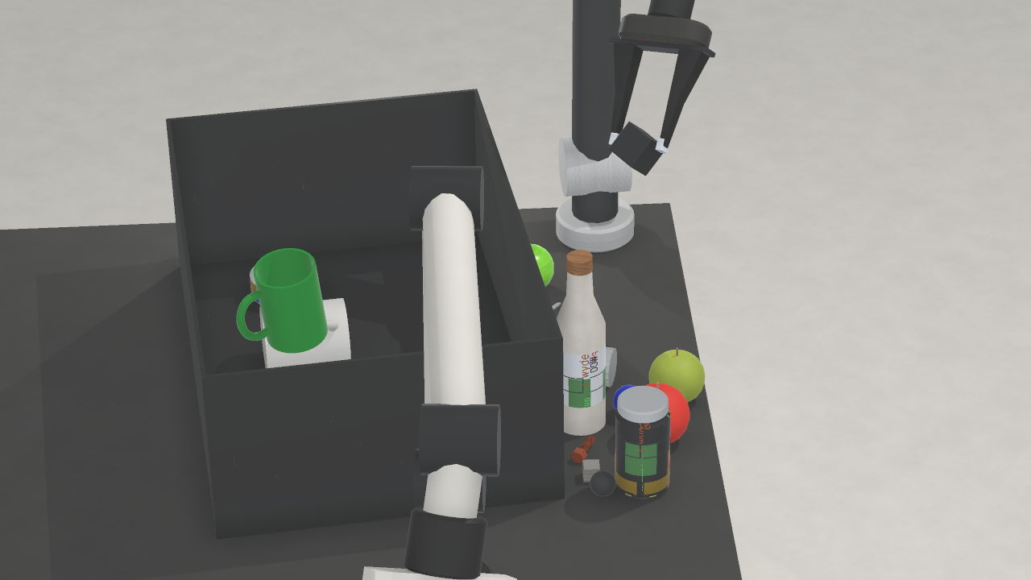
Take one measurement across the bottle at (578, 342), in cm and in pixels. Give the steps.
True size ~ 4.9 cm
Endpoints: (563, 343), (605, 341)
Apparent size = sqrt((605 - 563)**2 + (343 - 341)**2) = 42 px
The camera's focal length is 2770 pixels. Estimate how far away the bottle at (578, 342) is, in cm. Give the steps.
Depth = focal length * true size / apparent size = 2770 * 4.9 / 42 = 323.2 cm
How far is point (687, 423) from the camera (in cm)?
325.2
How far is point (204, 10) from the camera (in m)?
5.769
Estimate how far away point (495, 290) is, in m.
3.558
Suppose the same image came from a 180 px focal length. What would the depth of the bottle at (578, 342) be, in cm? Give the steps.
Depth = focal length * true size / apparent size = 180 * 4.9 / 42 = 21.0 cm
